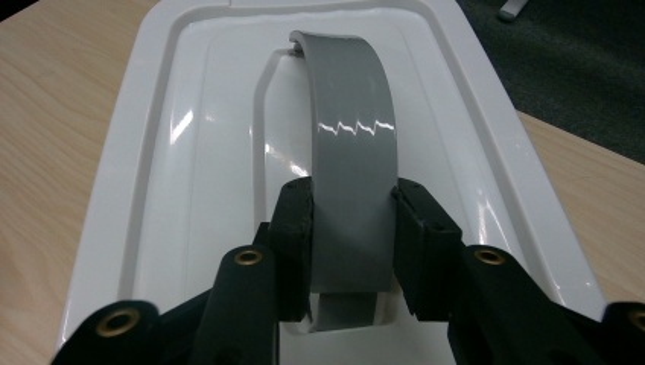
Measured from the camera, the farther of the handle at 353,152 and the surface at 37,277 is the surface at 37,277.
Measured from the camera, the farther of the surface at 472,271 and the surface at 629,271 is the surface at 629,271.
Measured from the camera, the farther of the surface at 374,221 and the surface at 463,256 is the surface at 374,221.
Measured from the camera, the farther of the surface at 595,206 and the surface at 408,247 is the surface at 595,206.
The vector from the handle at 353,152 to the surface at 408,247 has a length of 3.2 centimeters.
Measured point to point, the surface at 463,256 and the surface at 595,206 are 27.4 centimeters apart.
